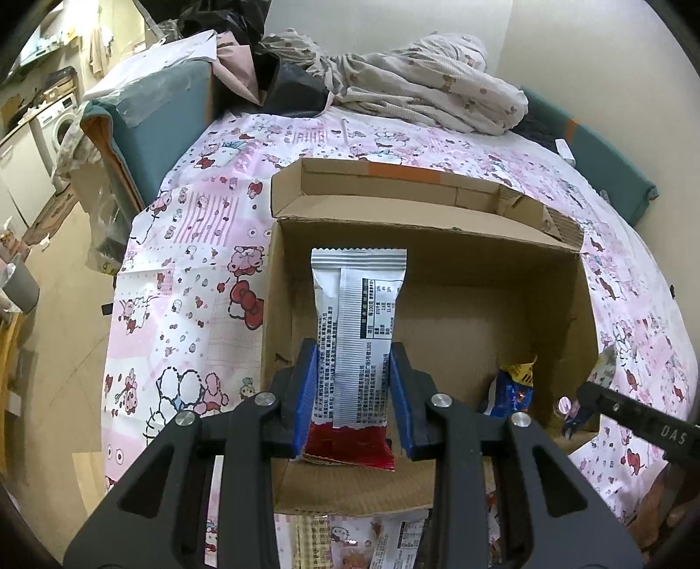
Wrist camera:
far object the red-and-silver packet at pixel (357,324) vs the cardboard box at pixel (438,245): the cardboard box
far object pixel (432,408) vs pixel (446,227): pixel (446,227)
far object pixel (365,255) vs pixel (152,241): pixel (152,241)
far object pixel (390,173) vs pixel (350,103): pixel (350,103)
pixel (513,439) distance from viewpoint: 0.06 m
